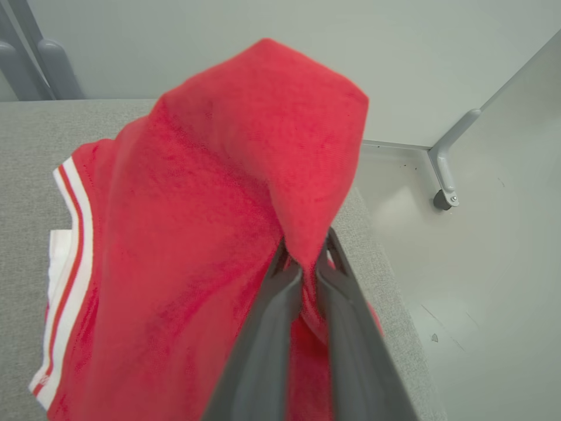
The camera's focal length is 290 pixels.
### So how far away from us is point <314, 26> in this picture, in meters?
0.555 m

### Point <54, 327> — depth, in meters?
0.196 m

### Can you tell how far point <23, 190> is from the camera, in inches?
9.8 in

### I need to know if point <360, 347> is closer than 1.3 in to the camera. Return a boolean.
false

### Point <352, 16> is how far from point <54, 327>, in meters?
0.644 m

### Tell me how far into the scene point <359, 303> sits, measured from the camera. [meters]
0.071 m

